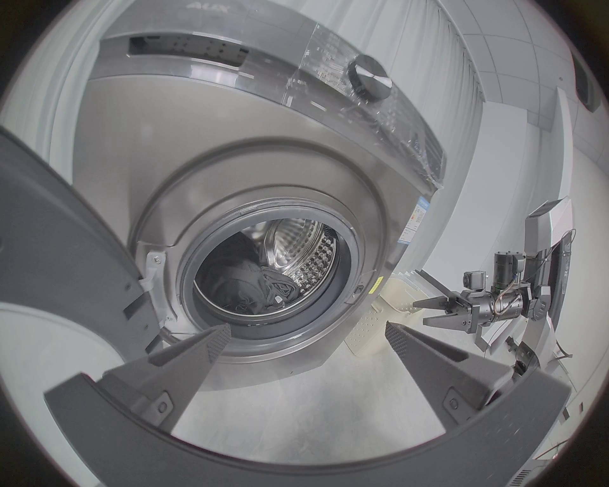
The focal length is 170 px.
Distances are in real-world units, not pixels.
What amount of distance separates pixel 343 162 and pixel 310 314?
34.3cm

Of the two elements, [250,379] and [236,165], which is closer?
[236,165]

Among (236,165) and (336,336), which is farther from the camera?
(336,336)

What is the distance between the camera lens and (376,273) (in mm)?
366

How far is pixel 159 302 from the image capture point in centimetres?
17.6

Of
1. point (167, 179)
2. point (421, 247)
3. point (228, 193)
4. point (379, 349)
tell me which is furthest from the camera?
point (421, 247)

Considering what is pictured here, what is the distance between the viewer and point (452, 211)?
1717 millimetres

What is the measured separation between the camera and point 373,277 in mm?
369

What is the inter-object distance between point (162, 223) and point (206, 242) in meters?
0.055

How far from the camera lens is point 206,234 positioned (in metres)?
0.171

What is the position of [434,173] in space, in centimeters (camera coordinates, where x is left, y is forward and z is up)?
(-26.0, 25.9, 14.0)

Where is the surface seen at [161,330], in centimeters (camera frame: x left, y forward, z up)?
(23.6, 20.0, -14.5)

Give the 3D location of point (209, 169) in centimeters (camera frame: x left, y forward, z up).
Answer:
(9.2, 14.0, 7.2)

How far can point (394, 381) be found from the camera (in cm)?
58.1

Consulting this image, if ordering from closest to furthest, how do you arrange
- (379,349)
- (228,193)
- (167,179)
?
(167,179)
(228,193)
(379,349)

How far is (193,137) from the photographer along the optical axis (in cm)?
11.5

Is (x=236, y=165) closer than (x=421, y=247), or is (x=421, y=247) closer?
(x=236, y=165)

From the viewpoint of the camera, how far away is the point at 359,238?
283mm

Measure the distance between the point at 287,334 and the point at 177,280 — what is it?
272 mm

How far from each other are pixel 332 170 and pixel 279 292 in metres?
0.407

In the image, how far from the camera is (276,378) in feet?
1.559

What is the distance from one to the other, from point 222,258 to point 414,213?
493mm

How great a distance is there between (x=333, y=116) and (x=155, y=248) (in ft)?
0.821
